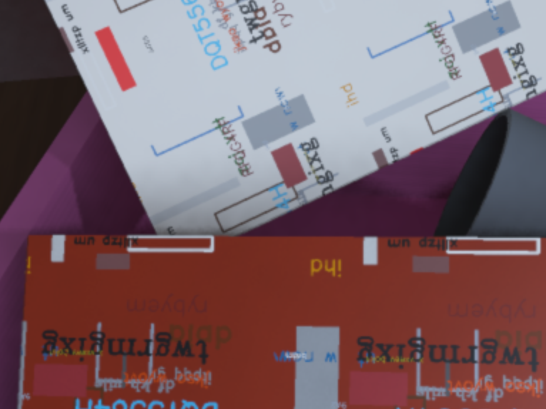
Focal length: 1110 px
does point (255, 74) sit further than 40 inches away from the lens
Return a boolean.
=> false
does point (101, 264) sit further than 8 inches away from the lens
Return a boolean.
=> true
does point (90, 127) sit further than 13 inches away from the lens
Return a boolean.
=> true
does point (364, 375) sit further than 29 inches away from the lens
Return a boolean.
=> false
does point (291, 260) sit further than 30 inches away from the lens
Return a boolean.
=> false
